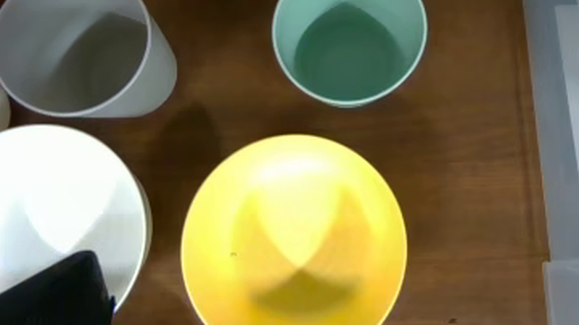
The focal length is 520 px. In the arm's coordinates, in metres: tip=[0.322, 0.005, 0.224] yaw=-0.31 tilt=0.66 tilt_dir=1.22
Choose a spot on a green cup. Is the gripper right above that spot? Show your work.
Green cup: pixel (351, 21)
Spot straight below the gripper: (347, 223)
Gap right in the picture ≈ 0.001 m
Gap up in the picture ≈ 0.126 m
Picture right, in the arm's axes = (cos(yaw), sin(yaw)) = (cos(-0.31), sin(-0.31)) = (0.952, -0.305)
Picture up, in the arm's axes = (-sin(yaw), cos(yaw)) = (0.305, 0.952)
Move = gap right × picture right + gap up × picture up = 0.001 × (0.952, -0.305) + 0.126 × (0.305, 0.952) = (0.039, 0.120) m
New position = tip + move = (0.322, 0.005) + (0.039, 0.120) = (0.361, 0.125) m
Length of the move = √(0.039² + 0.120²) = 0.126 m
Lined up (within 0.02 m)? 0.126 ≥ 0.02, so no
